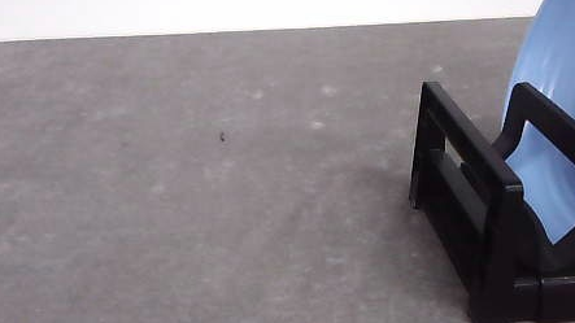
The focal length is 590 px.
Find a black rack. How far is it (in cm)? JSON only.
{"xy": [521, 276], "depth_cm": 27.8}
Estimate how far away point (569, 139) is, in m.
0.286
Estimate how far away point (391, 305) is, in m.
0.298
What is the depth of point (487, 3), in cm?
68.8
